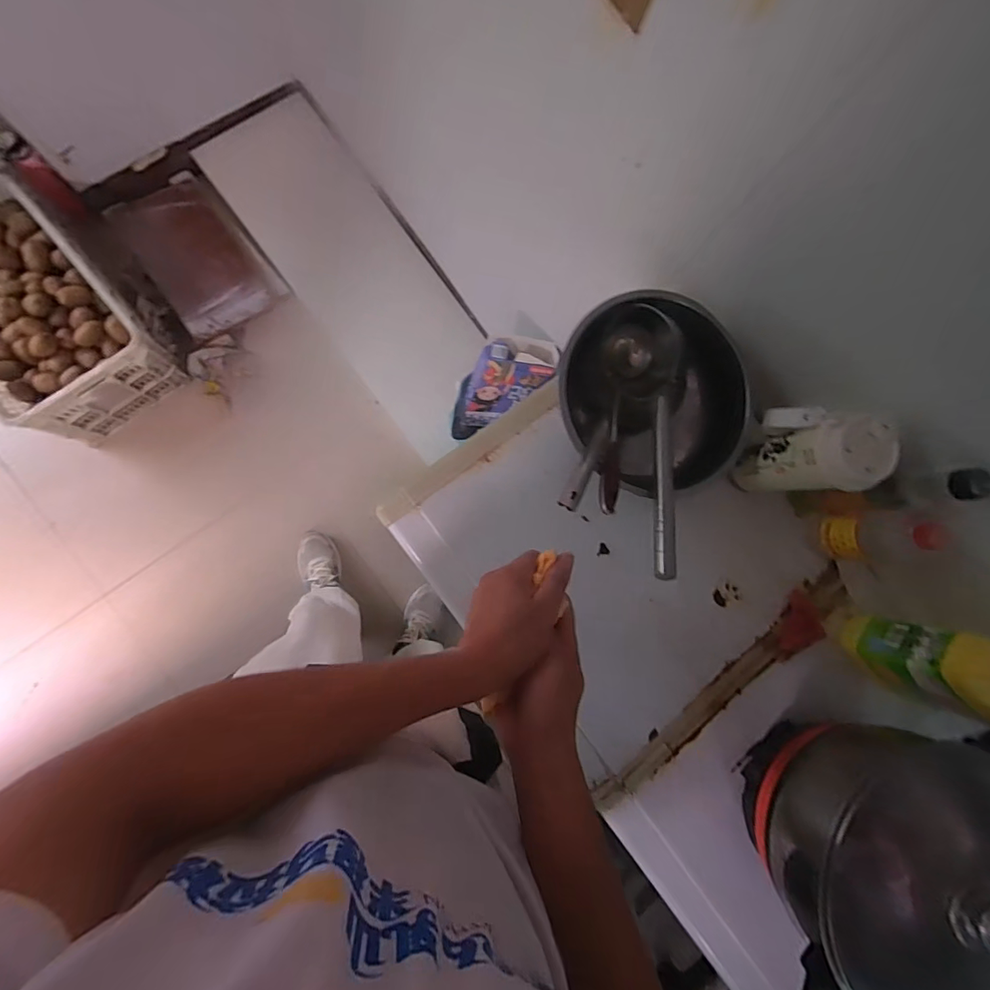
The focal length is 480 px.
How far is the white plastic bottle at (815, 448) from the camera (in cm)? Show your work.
Endpoints: (734, 466), (898, 466)
Actual size: about 20.2 cm
Size in pixels = 898 - 734 = 164 px
Distance from the camera = focal length * actual size / size in pixels = 480 * 20.2 / 164 = 59.1 cm
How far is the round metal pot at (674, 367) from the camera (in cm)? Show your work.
Endpoints: (651, 290), (651, 497)
Actual size: about 27.7 cm
Size in pixels = 497 - 290 = 207 px
Distance from the camera = focal length * actual size / size in pixels = 480 * 27.7 / 207 = 64.2 cm
